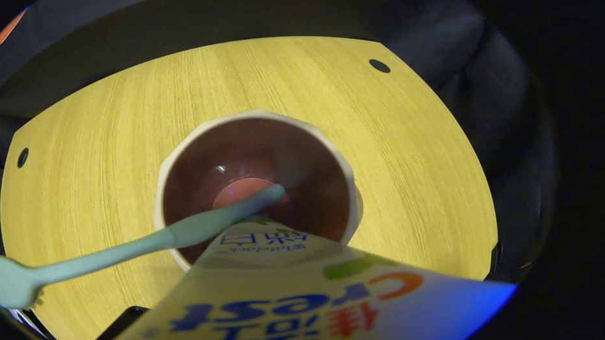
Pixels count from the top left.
The distance from the camera to the surface at (164, 265) is 152 mm.
Measured from the camera, the surface at (233, 58) is 285 mm away.
Checking the surface at (380, 227) against the surface at (118, 177), the farther from the camera turns out to be the surface at (380, 227).
With the surface at (114, 298) set to zero depth, the surface at (218, 37) sits at 173 mm.
The camera is separated from the surface at (288, 111) by 262 mm.
As the crow flies, the surface at (218, 37) to the surface at (233, 58) is 78 mm.
